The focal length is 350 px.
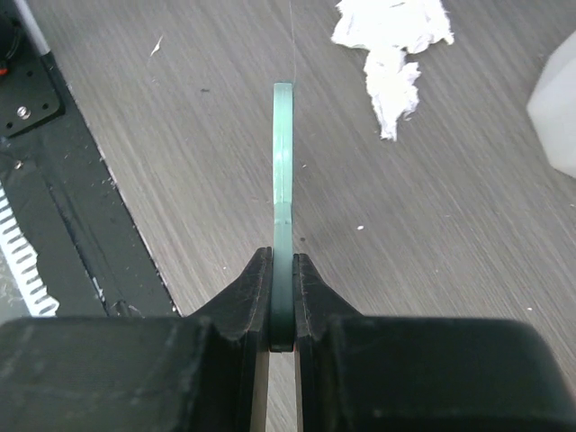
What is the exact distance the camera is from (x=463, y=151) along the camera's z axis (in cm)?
34.1

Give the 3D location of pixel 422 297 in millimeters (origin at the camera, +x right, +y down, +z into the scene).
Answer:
(124, 76, 327)

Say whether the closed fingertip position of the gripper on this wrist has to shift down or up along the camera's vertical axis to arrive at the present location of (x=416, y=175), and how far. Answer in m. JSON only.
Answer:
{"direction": "up", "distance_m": 0.056}

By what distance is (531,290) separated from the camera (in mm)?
324

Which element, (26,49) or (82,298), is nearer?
(82,298)

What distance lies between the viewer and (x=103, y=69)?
1.192ft

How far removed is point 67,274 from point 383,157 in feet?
1.07

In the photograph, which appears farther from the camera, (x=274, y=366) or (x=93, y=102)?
(x=93, y=102)

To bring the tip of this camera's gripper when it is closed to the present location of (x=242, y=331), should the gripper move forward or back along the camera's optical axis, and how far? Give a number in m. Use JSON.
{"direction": "back", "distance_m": 0.082}

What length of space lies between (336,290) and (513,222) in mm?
180

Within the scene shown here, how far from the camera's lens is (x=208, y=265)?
0.34 m

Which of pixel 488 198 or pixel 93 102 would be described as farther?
pixel 93 102

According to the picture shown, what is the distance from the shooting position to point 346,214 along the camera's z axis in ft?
1.11

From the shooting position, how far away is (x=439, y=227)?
0.33 metres

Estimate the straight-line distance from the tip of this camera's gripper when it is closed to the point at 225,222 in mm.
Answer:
201

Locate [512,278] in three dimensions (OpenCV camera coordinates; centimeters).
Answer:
(20.8, 5.9, 32.6)

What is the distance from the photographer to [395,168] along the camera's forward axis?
1.119 feet

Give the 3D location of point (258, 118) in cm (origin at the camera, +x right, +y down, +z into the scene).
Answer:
(-3.1, -9.7, 35.1)

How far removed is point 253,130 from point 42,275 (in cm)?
24.9

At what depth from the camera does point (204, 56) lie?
0.36m

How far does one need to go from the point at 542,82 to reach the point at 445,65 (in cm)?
8.9

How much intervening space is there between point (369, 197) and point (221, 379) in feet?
0.99

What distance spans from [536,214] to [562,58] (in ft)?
0.46

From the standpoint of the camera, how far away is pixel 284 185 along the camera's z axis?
168 mm

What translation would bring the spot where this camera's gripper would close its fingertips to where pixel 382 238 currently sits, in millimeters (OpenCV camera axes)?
(92, 3, 185)
